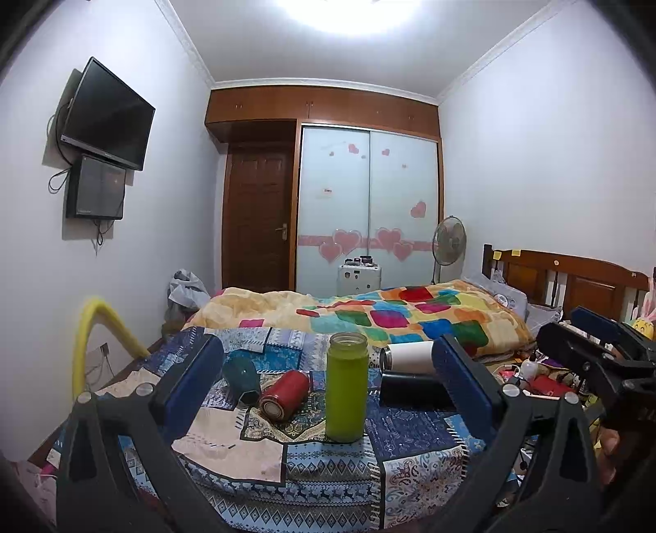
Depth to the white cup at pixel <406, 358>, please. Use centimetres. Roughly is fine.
The distance between the lens and the white cup at pixel <406, 358> is 52 centimetres.
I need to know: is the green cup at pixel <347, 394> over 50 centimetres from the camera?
no
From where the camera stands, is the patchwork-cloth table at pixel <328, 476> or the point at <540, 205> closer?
When the patchwork-cloth table at pixel <328, 476> and the point at <540, 205> are compared by distance to the camera, the closer is the patchwork-cloth table at pixel <328, 476>.
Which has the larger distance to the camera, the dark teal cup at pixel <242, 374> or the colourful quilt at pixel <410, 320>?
Between the dark teal cup at pixel <242, 374> and the colourful quilt at pixel <410, 320>, the object deeper in the scene is the colourful quilt.
